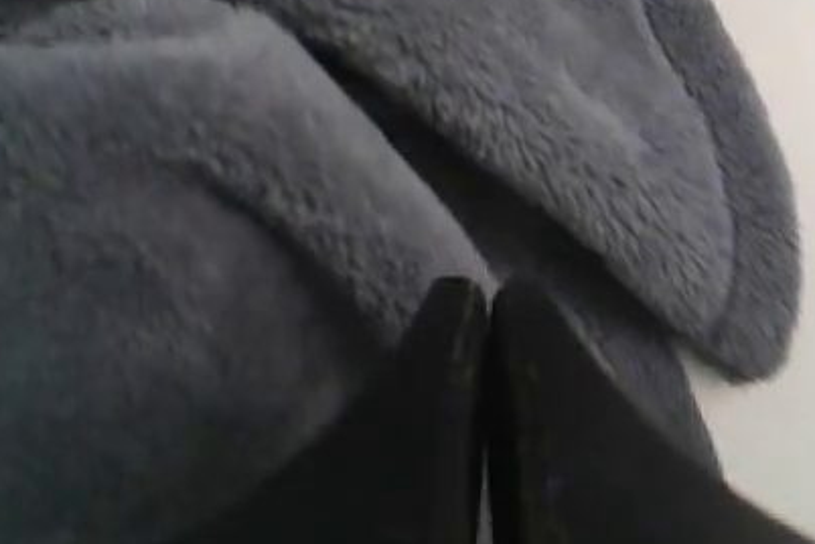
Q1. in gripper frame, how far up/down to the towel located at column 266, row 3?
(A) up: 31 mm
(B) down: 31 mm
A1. (A)

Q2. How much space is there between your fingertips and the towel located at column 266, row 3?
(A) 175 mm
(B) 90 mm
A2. (B)

